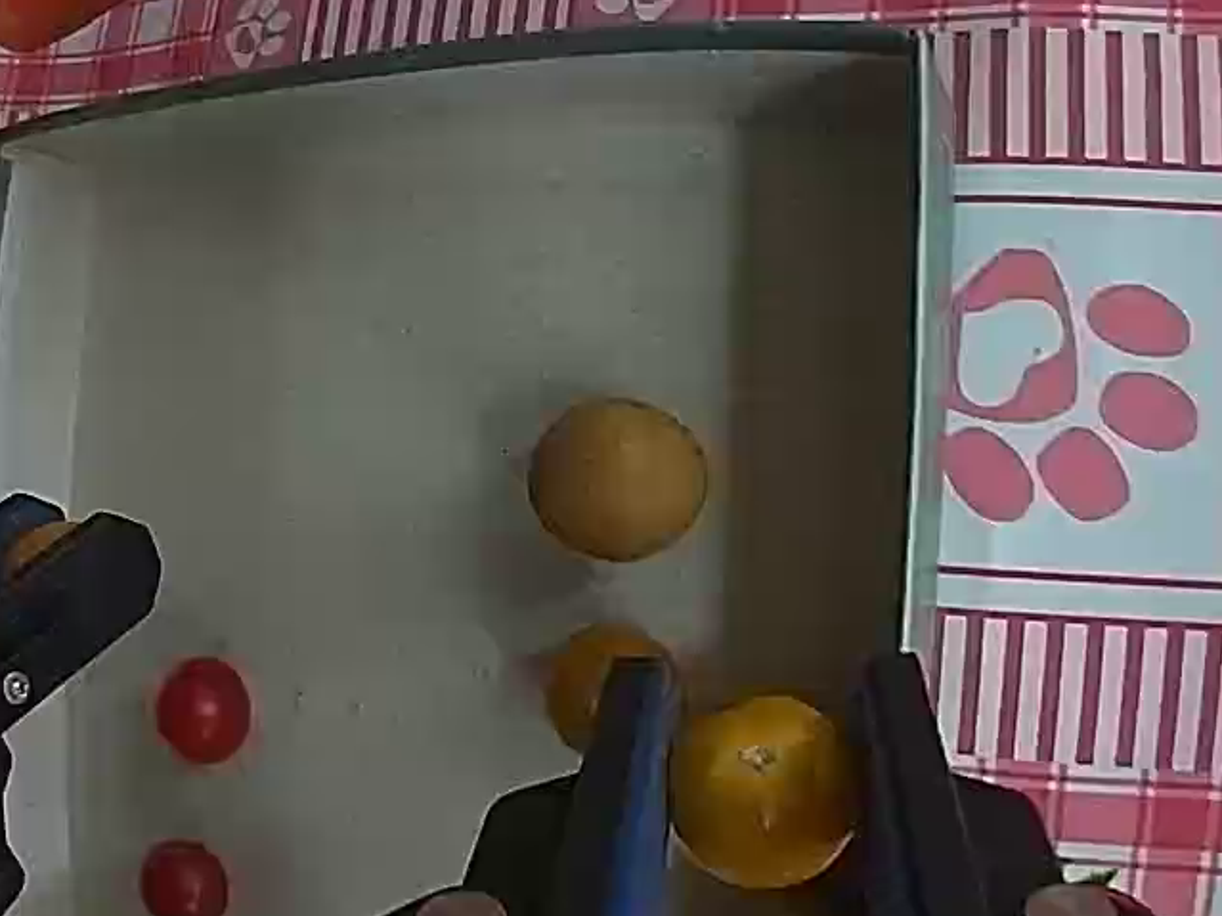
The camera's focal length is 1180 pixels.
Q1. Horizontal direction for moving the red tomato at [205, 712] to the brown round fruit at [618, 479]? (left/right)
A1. right

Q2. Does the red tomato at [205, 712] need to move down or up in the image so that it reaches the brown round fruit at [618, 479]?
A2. up

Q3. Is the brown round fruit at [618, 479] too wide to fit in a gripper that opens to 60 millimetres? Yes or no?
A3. no

